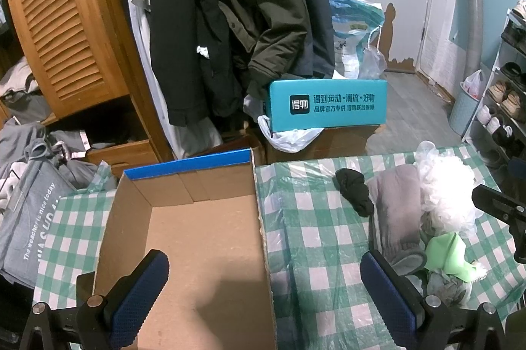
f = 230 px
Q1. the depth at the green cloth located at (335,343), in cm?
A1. 24.8 cm.

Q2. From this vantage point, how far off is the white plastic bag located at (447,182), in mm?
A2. 302 mm.

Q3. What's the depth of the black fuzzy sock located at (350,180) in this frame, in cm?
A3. 38.6 cm.

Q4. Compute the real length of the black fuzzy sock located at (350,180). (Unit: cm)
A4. 9.0 cm.

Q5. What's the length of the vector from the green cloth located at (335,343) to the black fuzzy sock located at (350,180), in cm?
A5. 26.5 cm.

